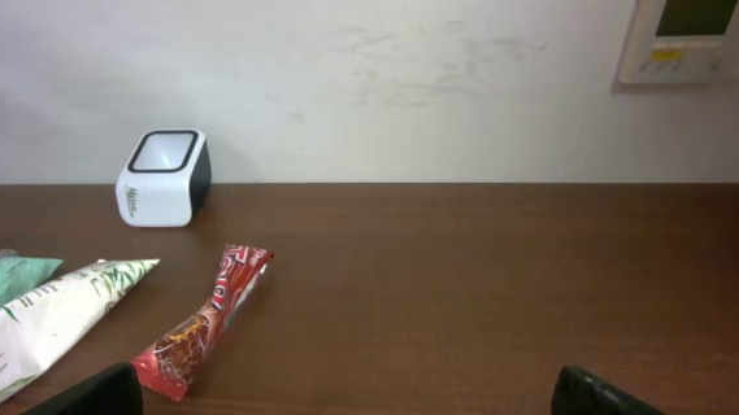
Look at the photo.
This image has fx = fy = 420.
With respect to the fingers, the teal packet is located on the left.
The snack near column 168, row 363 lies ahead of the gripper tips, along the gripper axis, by 16.4cm.
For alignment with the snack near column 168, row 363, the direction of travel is left.
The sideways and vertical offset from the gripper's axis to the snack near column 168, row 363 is 12.9cm left and 14.2cm down.
